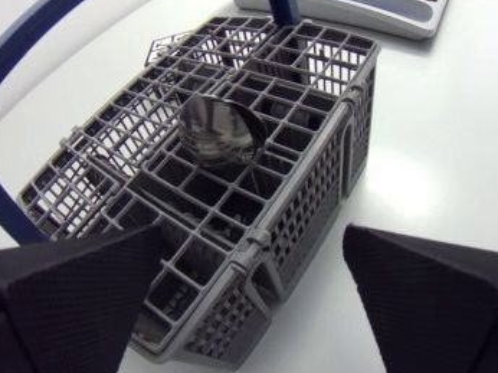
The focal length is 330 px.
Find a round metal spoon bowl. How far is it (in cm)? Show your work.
Pixel: (220, 131)
Edge pixels: (182, 121), (261, 148)
Span in the image = sqrt((261 - 182)**2 + (148 - 121)**2) = 83 px
Real span ~ 3.7 cm
Depth = focal length * real span / span in the image = 330 * 3.7 / 83 = 14.7 cm
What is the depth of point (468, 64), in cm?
34.2
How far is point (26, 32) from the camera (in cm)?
8.7
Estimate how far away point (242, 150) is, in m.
0.14
